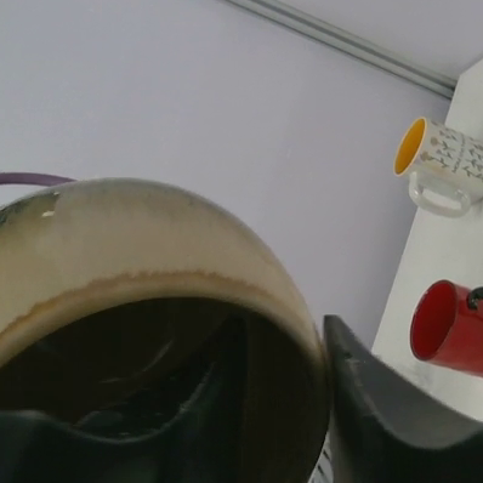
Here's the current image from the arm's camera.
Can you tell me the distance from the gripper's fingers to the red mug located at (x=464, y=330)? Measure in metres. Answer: The gap is 0.358 metres.
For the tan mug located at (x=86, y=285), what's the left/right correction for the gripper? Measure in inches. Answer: Roughly 1.4 inches left.
